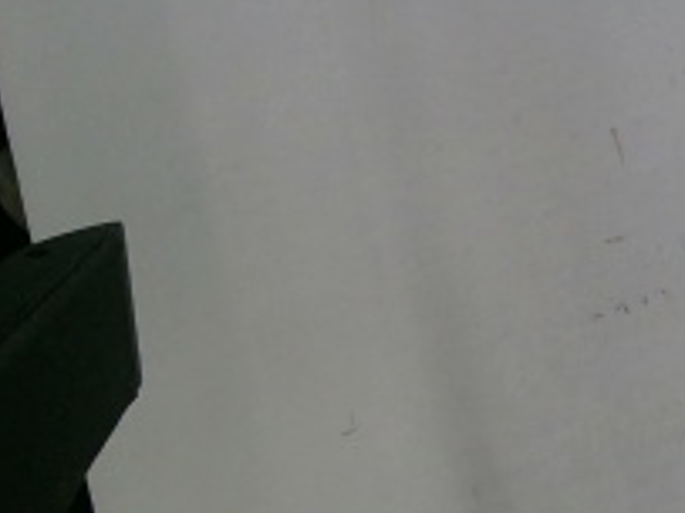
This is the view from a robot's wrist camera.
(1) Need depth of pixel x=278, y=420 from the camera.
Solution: ~29.3 cm.
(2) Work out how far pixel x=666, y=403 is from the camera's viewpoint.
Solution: ~28.4 cm.
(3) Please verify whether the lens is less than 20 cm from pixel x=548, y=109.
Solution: No.
